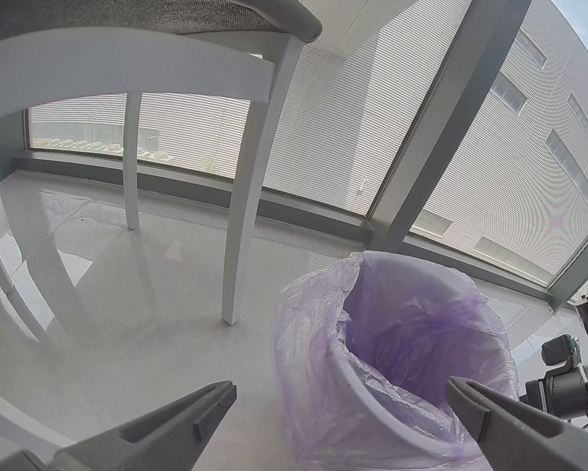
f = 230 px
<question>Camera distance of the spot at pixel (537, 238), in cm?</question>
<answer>76.3 cm.</answer>
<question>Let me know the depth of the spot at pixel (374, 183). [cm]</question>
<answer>Its depth is about 71.3 cm.</answer>
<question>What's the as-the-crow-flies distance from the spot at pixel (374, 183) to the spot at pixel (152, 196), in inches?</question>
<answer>approx 26.9 in</answer>
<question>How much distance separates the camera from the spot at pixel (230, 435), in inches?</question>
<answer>Maybe 9.3 in.</answer>
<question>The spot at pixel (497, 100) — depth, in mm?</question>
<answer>513 mm, roughly.</answer>
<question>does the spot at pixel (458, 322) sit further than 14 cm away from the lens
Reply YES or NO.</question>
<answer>YES</answer>
